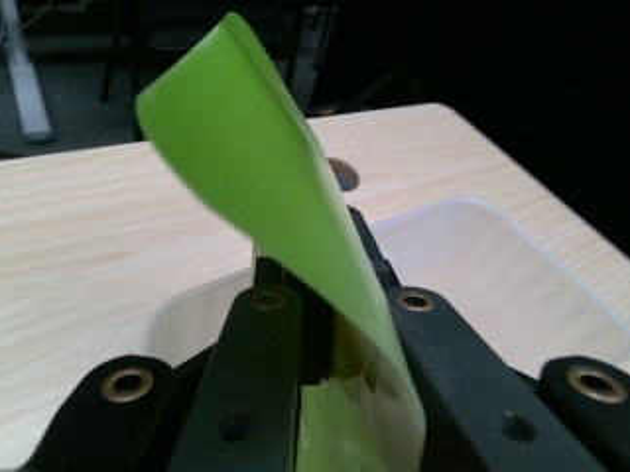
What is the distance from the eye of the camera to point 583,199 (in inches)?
32.93

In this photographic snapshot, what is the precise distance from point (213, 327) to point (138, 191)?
7.06 inches

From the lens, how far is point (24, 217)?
28.2 cm

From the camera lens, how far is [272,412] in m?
0.053

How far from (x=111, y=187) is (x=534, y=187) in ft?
1.447

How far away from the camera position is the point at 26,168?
310 mm

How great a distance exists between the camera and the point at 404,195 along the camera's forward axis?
42.1cm

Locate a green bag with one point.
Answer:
(266, 185)

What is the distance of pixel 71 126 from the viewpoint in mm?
1262

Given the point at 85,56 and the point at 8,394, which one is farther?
the point at 85,56

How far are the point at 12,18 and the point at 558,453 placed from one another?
163.2cm

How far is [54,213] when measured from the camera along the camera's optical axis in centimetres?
29.1

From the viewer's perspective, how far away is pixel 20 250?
265mm

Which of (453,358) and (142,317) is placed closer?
(453,358)

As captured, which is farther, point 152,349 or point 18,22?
point 18,22

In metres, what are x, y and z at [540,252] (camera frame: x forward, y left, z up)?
(0.264, -0.135, -0.010)

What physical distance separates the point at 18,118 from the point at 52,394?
4.367 ft

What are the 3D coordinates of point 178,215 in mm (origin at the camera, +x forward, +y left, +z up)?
(323, 106, 16)
